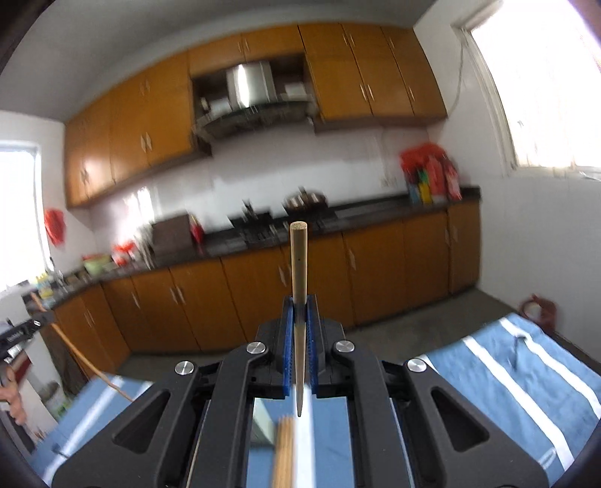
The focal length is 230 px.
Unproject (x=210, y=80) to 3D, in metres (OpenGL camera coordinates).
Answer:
(-0.716, 1.295, -1.408)

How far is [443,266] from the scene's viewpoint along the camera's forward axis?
1440 millimetres

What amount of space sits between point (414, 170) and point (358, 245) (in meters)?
0.943

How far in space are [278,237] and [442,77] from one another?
6.139 feet

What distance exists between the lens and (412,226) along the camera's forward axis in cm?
137.2

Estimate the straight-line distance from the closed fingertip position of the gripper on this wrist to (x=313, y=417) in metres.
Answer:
0.332

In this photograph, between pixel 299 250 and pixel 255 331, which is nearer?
pixel 299 250

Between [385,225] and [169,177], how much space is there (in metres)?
1.785

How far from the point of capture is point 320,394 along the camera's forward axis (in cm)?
6.6

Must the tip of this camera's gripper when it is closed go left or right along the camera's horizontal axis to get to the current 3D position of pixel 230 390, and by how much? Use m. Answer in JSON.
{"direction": "left", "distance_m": 0.022}

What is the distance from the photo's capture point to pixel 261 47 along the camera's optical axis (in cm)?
126.5

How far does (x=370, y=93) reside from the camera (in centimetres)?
138.3

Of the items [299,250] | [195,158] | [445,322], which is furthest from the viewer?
[195,158]

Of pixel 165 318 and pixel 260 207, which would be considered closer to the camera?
pixel 165 318

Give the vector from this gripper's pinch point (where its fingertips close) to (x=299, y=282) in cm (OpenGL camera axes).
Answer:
(-0.2, 1.9, 2.5)

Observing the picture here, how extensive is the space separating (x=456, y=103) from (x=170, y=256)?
2.514 meters

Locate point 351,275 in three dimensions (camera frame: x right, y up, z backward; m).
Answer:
(0.314, -0.196, -1.408)

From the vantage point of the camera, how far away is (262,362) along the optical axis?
0.074 metres

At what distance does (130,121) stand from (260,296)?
1718mm

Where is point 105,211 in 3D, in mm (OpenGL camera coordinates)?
(-2012, 337, -1750)

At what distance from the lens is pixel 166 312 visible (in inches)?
54.61

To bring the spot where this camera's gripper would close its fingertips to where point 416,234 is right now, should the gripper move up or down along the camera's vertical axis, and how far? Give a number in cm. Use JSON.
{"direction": "up", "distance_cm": 9.7}

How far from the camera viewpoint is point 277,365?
0.073 meters

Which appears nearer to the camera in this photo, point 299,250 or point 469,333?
point 299,250

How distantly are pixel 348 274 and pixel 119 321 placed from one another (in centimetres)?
183.8

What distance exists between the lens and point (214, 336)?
1.442 meters

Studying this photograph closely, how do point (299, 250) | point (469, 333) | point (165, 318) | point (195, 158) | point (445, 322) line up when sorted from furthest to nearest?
point (195, 158)
point (165, 318)
point (445, 322)
point (469, 333)
point (299, 250)
